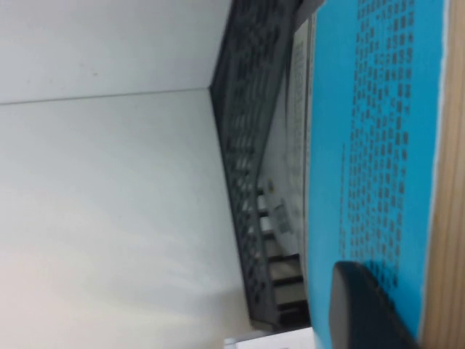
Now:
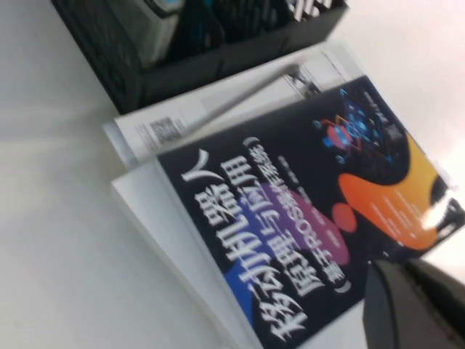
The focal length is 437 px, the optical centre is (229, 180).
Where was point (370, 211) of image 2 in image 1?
out of view
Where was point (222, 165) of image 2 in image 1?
out of view
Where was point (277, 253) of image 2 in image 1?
out of view
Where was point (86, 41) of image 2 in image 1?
[235, 224]
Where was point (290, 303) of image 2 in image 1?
out of view
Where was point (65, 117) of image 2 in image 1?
[194, 290]
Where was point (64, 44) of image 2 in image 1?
[216, 210]
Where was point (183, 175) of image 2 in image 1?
out of view
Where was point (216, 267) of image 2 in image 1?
out of view
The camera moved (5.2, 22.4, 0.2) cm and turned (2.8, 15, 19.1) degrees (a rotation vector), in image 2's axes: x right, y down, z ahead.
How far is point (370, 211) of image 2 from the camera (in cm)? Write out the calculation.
Same point in image 1: out of view, so can't triangulate
Depth by eye ~ 39.9 cm
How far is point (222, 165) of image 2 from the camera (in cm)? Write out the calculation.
Same point in image 1: out of view, so can't triangulate
Depth by eye ~ 36.9 cm
